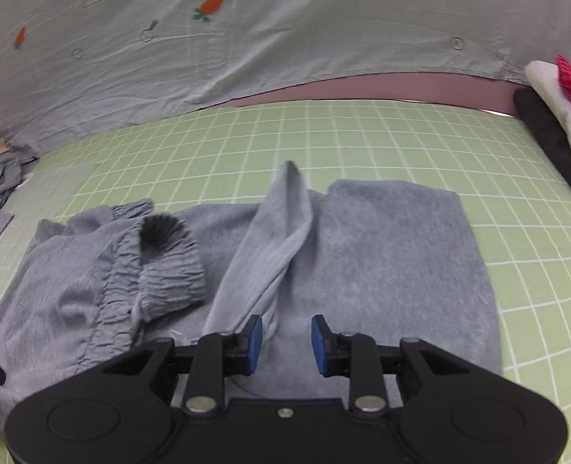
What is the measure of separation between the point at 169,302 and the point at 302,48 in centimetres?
44.3

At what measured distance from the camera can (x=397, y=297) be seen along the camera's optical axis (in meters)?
0.186

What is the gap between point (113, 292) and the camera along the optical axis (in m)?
0.185

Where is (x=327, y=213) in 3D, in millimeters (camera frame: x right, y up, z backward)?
(33, 15, -224)

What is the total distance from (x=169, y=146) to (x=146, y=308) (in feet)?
1.004

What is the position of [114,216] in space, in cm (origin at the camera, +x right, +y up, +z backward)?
(-16.1, 1.6, -24.0)

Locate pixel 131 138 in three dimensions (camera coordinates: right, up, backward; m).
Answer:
(-0.281, 0.175, -0.459)

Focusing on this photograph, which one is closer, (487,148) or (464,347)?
(464,347)

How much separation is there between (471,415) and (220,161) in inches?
13.87

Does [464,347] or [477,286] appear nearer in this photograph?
[464,347]

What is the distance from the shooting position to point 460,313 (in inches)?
6.72

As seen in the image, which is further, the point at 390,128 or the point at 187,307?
the point at 390,128

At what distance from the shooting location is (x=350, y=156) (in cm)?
32.6

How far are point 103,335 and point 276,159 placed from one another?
10.26 inches

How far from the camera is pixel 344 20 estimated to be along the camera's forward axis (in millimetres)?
379

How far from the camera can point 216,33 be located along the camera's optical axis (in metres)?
0.395

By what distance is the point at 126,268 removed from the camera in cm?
18.7

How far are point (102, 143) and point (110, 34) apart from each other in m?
0.228

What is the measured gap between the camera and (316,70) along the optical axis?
1.454 ft

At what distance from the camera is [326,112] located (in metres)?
0.422

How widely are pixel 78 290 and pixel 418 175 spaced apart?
1.132ft

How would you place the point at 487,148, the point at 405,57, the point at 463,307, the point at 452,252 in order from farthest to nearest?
the point at 405,57
the point at 487,148
the point at 452,252
the point at 463,307

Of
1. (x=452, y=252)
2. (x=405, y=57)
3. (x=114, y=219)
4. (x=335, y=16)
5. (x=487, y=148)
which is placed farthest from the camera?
(x=405, y=57)
